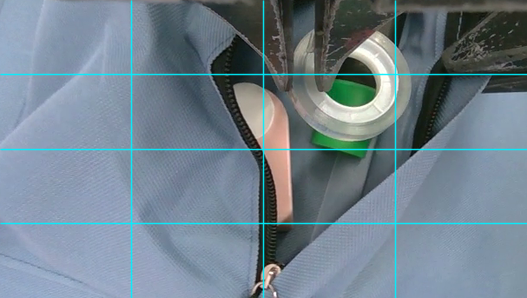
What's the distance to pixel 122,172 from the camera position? 13.3cm
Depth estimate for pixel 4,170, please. 15.0cm
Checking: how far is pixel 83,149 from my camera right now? 13.5cm
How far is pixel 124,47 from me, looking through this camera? 13.3cm
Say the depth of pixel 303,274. 13.7cm
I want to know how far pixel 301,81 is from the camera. 12.4cm
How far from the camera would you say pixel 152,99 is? 13.2cm
